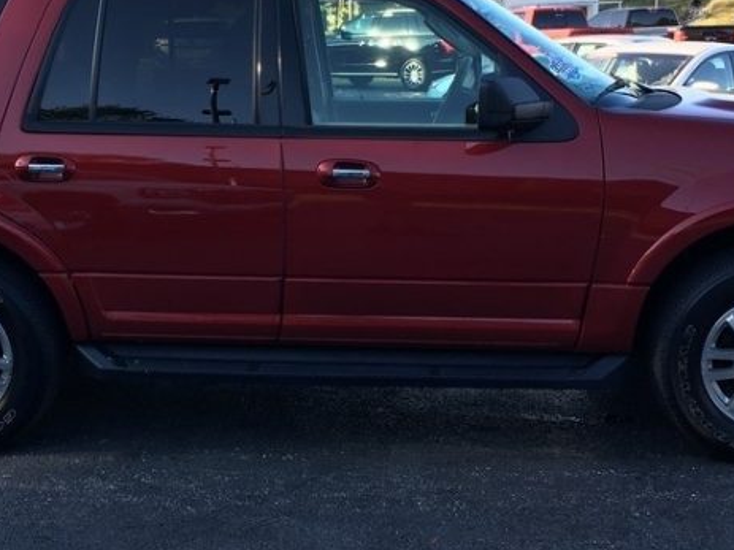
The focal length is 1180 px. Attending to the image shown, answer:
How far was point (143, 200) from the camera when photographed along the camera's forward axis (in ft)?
15.0

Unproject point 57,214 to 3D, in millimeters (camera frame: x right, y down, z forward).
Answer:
(-1231, -239, 4599)

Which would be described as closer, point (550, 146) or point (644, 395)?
point (550, 146)

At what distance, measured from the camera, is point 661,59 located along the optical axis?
39.3 feet

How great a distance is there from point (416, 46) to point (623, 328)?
1.37m

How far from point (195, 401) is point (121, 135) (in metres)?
1.52

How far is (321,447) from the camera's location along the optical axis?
4.95m

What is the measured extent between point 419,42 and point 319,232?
87 cm

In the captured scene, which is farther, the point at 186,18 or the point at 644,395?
the point at 644,395

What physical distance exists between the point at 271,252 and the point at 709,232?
1670 mm

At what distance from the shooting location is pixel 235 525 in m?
4.19

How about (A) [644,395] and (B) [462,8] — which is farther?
(A) [644,395]

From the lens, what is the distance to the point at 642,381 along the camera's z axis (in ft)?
15.9

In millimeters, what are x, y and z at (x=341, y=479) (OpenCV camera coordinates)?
(-102, 791, 4620)

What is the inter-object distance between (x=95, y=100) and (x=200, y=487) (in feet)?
5.19

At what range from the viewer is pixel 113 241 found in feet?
15.2

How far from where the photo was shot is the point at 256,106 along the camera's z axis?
4599 mm

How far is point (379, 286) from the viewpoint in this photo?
4635 millimetres

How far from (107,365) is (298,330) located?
0.80m

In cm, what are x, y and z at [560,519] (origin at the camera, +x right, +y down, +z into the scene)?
(68, 86, 430)

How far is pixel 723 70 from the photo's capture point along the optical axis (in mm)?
11785
